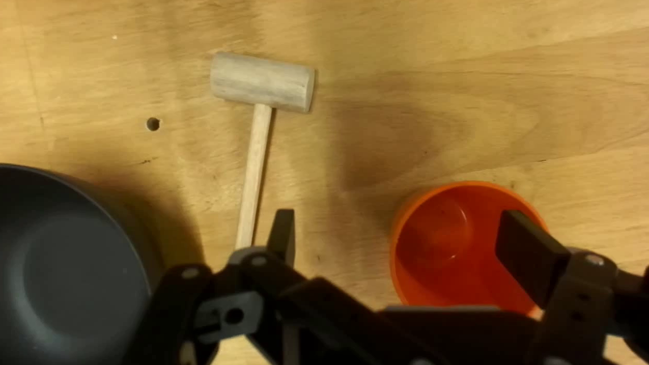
Point (152, 336) lies at roughly 8.4 cm from the camera.
Looking through the camera, the small pale wooden mallet at (262, 90) is about 23.8 cm away.
Relative to the camera, the slightly tapered orange plastic cup at (435, 238) sits at a depth of 26.0 cm.
